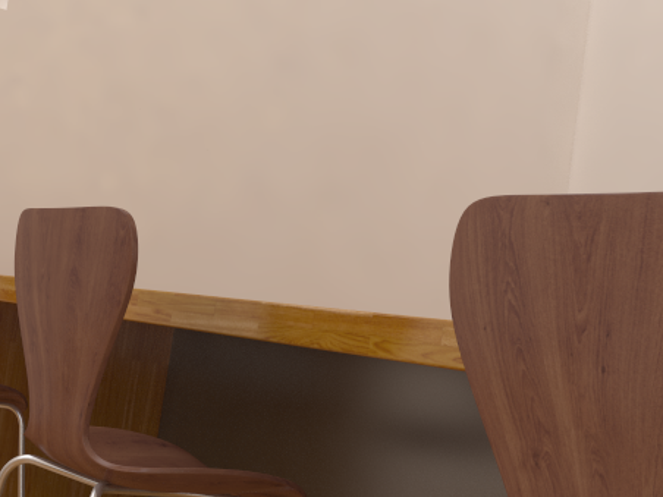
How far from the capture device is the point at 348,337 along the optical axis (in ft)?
4.84

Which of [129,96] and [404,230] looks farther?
[404,230]

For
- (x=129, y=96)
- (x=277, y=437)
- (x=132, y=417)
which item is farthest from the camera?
(x=129, y=96)

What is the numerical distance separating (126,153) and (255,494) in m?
2.28

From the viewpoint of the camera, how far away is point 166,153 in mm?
3977

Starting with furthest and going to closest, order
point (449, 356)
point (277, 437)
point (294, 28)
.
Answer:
point (294, 28) > point (277, 437) > point (449, 356)

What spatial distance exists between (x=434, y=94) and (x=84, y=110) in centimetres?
132

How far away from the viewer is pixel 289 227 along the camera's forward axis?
4224 millimetres

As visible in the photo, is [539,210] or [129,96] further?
[129,96]

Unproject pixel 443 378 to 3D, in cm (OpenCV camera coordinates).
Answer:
(21, 25, 247)

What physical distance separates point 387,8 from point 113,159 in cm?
115

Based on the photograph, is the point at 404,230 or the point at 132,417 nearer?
the point at 132,417

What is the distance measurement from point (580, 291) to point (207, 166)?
3255mm

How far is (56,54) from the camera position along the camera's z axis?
3.77m

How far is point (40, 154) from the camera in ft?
12.3

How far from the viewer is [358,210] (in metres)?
4.37

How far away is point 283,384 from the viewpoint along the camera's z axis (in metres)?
2.94

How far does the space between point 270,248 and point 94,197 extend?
24.8 inches

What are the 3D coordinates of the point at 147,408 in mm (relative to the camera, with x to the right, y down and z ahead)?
(-479, 414, 3388)

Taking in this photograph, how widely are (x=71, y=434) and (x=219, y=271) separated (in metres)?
2.49

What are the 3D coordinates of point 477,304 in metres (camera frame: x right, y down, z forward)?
(0.11, 0.04, 0.96)

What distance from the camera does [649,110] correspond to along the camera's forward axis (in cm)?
462

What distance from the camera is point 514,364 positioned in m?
0.92
